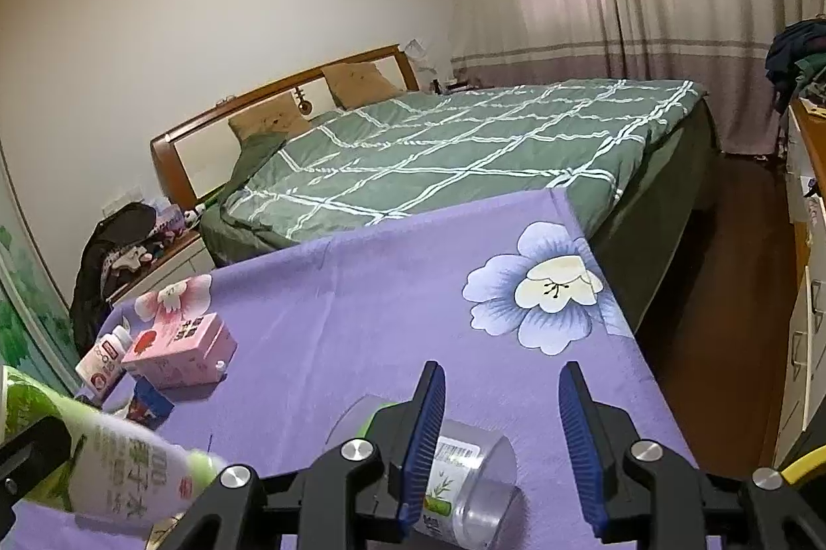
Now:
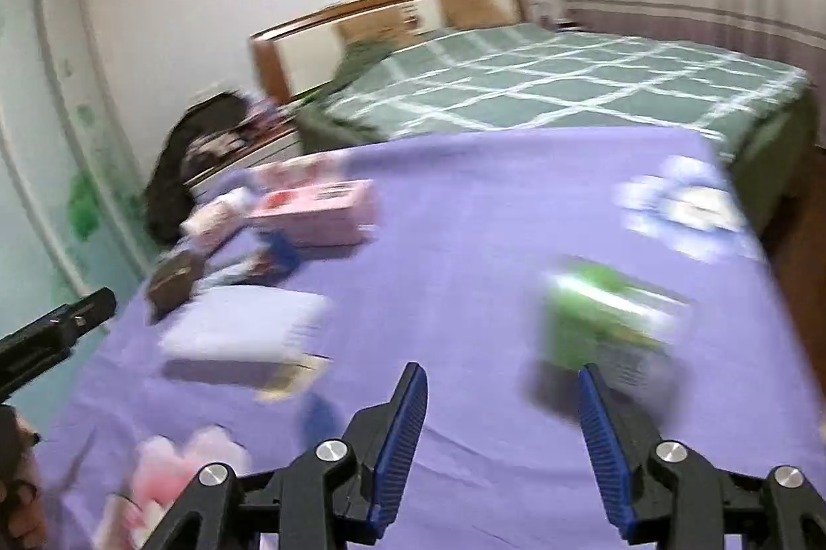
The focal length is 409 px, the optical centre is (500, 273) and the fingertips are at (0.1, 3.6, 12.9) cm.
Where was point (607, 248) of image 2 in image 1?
[449, 358]
